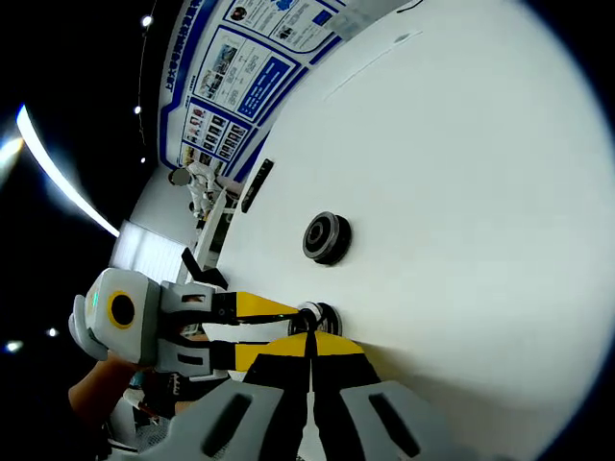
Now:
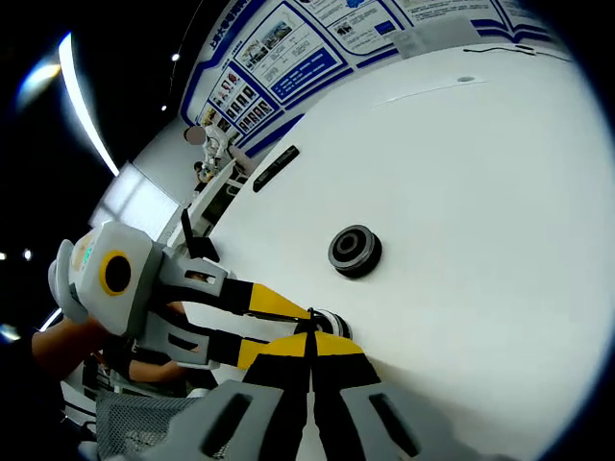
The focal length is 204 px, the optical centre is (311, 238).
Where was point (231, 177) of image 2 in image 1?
[226, 206]
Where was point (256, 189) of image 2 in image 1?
[244, 210]
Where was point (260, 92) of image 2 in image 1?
[229, 117]
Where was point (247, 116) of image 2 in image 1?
[224, 144]
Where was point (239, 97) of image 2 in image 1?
[211, 128]
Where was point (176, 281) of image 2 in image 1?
[175, 307]
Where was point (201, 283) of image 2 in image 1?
[195, 304]
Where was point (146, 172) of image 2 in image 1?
[146, 225]
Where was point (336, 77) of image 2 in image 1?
[295, 79]
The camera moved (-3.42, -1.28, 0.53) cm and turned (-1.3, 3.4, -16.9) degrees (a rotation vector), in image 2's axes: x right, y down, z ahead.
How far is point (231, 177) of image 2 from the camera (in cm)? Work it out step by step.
In image 1: (226, 206)
Lens distortion: too large to triangulate
Estimated depth ≈ 194.7 cm
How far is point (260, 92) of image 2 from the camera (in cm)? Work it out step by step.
In image 1: (229, 117)
Lens distortion: too large to triangulate
Estimated depth ≈ 217.5 cm
